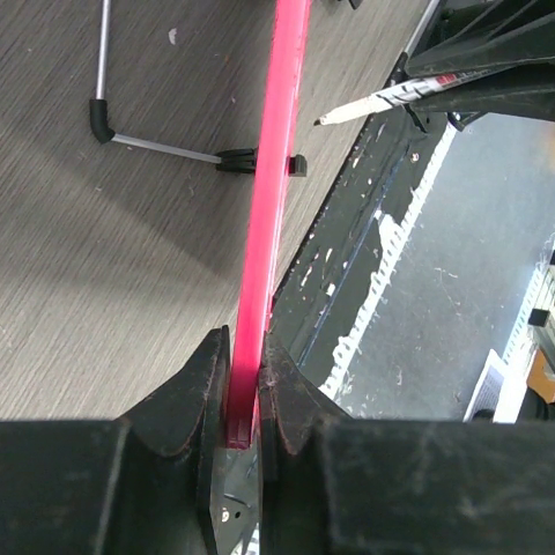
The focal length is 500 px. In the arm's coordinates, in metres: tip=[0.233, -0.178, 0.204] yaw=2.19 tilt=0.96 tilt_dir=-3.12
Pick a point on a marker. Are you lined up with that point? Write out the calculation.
Marker: at (408, 91)
Going straight down, the gripper lands at: (40, 279)
Gap right in the picture: about 0.137 m
Gap up in the picture: about 0.100 m
Picture right, in the arm's axes = (cos(yaw), sin(yaw)) = (cos(2.19), sin(2.19)) = (-0.580, 0.814)
Picture up, in the arm's axes = (-sin(yaw), cos(yaw)) = (-0.814, -0.580)
Move = gap right * picture right + gap up * picture up = 0.137 * (-0.580, 0.814) + 0.100 * (-0.814, -0.580) = (-0.161, 0.054) m
New position = tip + move = (0.233, -0.178) + (-0.161, 0.054) = (0.072, -0.124) m
Distance to move = sqrt((-0.161)^2 + 0.054^2) = 0.170 m
Lined up (within 0.02 m)? 0.170 >= 0.02, so no
